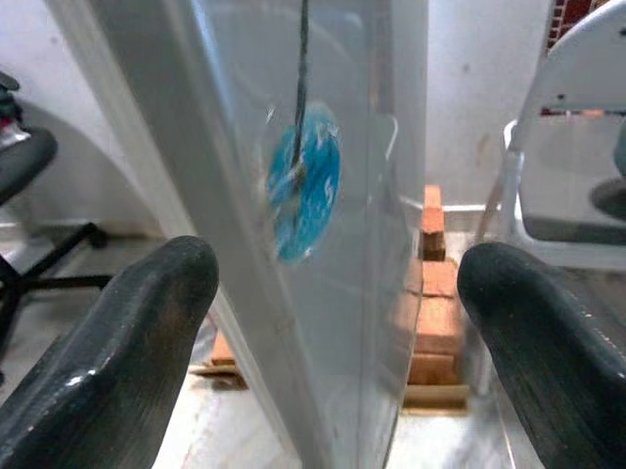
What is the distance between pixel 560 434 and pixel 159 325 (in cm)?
7.1

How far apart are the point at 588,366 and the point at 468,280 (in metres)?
0.038

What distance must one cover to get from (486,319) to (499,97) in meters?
0.968

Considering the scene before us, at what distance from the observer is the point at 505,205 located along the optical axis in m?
0.621

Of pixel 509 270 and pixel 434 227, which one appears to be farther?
pixel 434 227

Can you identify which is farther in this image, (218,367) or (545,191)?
(218,367)

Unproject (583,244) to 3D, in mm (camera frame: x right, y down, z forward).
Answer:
(390, 12, 567)

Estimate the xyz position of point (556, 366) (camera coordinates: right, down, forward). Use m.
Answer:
(0.041, 0.022, 0.067)

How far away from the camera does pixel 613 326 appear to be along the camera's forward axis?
2.41 inches

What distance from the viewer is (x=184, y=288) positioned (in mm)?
81

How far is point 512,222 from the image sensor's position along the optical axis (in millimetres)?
622

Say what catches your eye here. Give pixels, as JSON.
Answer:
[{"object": "blue sticker", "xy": [304, 181]}]

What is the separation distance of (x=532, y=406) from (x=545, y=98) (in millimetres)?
506

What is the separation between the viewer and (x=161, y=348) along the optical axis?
7.0cm

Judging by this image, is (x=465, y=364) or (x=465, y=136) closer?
(x=465, y=364)

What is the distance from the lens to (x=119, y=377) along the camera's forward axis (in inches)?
2.29

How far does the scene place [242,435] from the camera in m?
0.824

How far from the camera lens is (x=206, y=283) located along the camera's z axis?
9.4 centimetres
